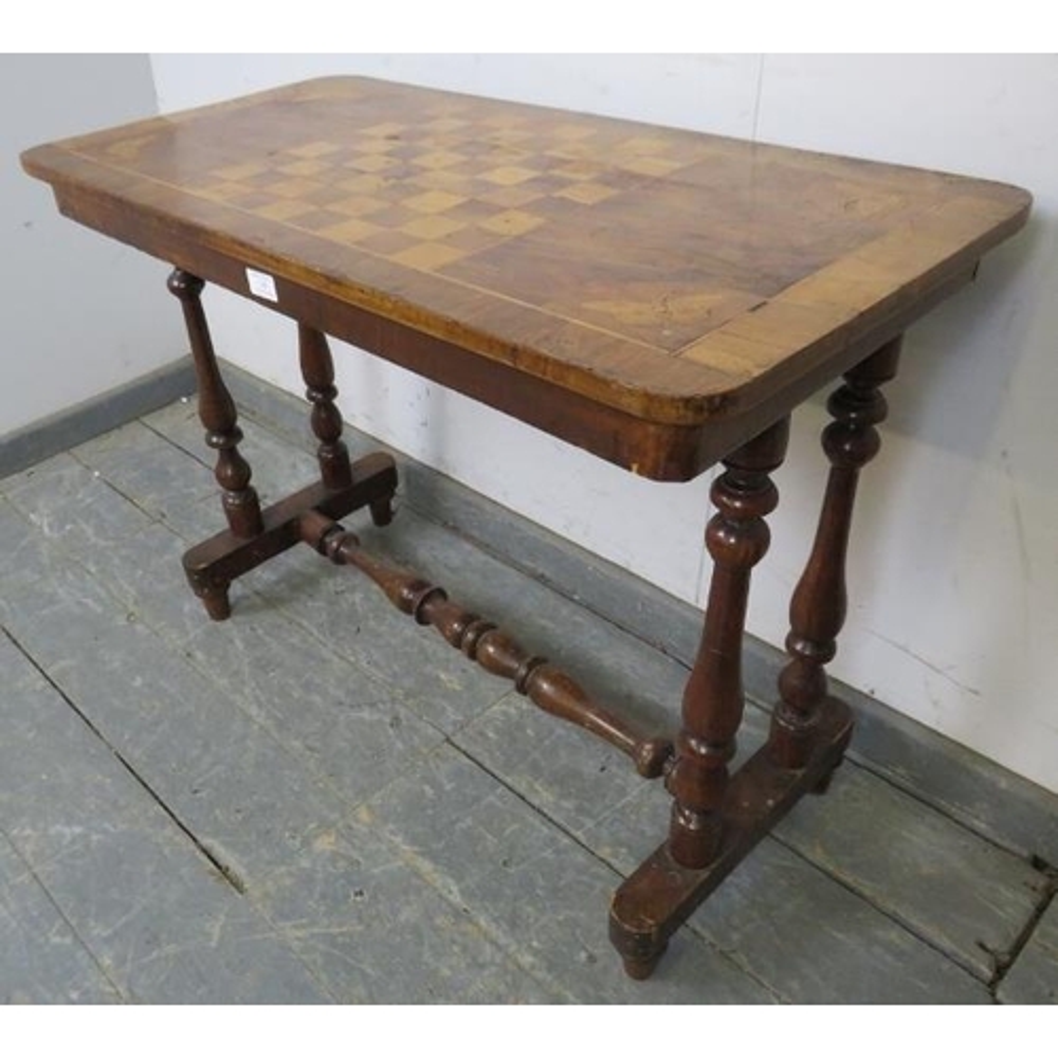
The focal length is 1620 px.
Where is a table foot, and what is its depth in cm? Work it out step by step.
Pixel: (737, 841)
Opposite edges: (616, 949), (849, 712)
Size in the image = sqrt((849 - 616)**2 + (949 - 712)**2) = 332 px
Real size ~ 34.1 cm
Distance = focal length * real size / size in the image = 1620 * 34.1 / 332 = 166.4 cm
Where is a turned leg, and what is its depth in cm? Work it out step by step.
Pixel: (722, 648)
Opposite edges: (684, 864), (781, 420)
Size in the image = sqrt((781 - 684)**2 + (864 - 420)**2) = 454 px
Real size ~ 42.7 cm
Distance = focal length * real size / size in the image = 1620 * 42.7 / 454 = 152.4 cm
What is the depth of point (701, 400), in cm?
121.2
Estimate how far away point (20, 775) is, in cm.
190.0
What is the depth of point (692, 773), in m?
1.584
